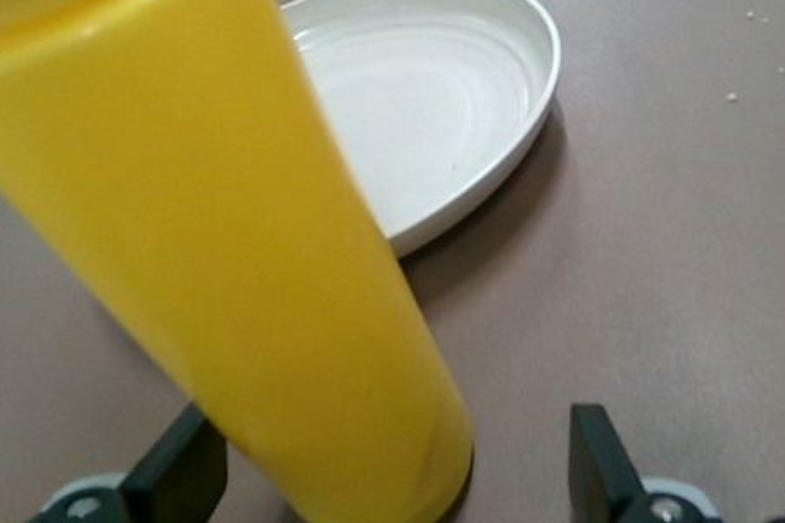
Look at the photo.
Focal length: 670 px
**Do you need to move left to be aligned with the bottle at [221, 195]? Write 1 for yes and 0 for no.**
1

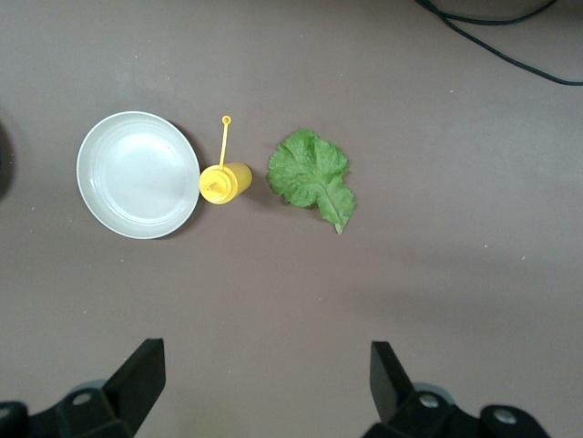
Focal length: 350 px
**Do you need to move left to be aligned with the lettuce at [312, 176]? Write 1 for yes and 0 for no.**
0

